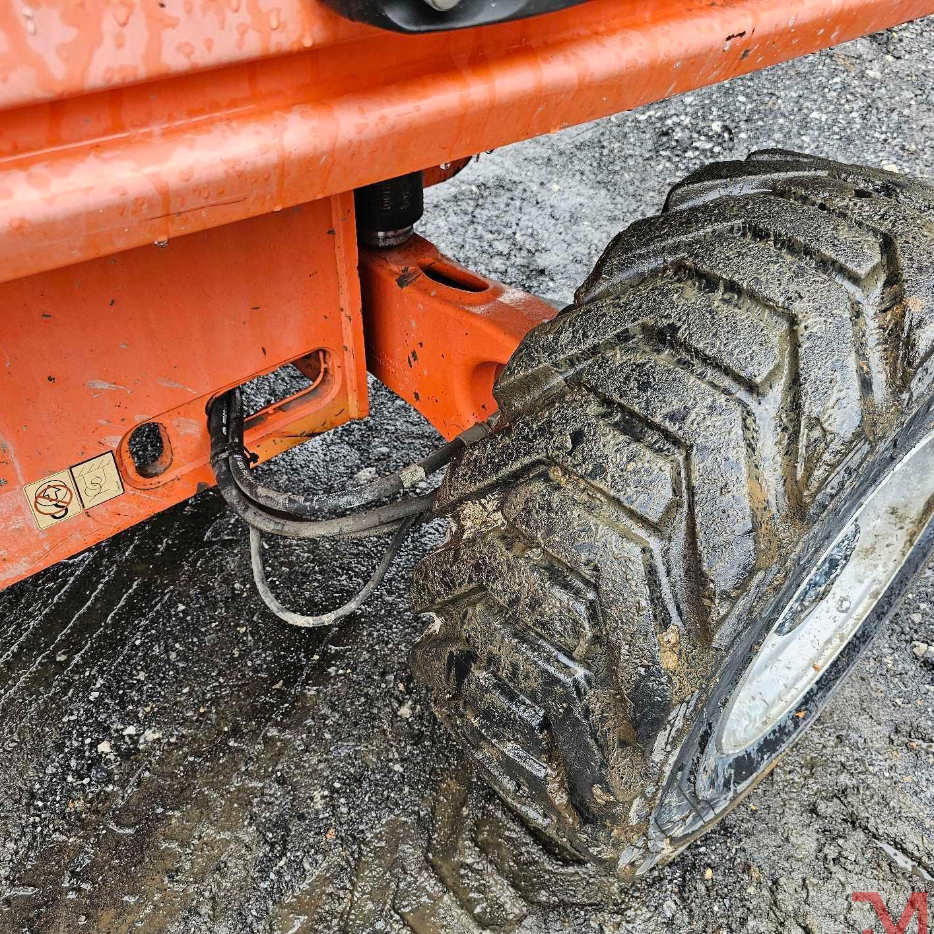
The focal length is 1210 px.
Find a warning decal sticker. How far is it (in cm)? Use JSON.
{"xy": [72, 490], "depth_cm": 121.1}
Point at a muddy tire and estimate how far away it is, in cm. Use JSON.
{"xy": [719, 490], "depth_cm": 104.1}
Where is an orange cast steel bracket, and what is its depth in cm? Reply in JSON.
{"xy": [439, 331], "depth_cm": 135.8}
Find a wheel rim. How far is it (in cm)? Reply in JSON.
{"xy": [842, 587], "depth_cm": 158.2}
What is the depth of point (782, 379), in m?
1.06
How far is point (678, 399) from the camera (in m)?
1.05
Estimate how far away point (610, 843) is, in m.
1.20
